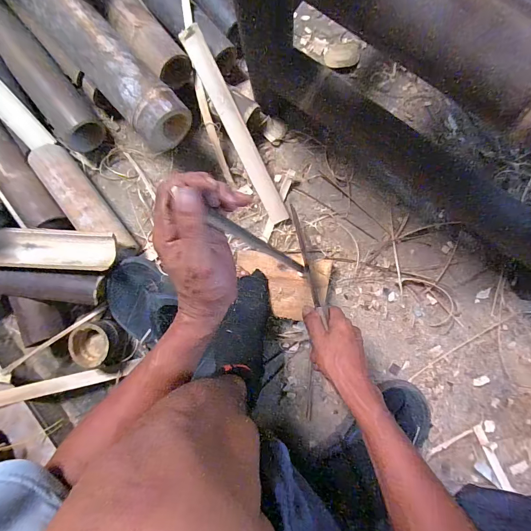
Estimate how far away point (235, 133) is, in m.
0.57
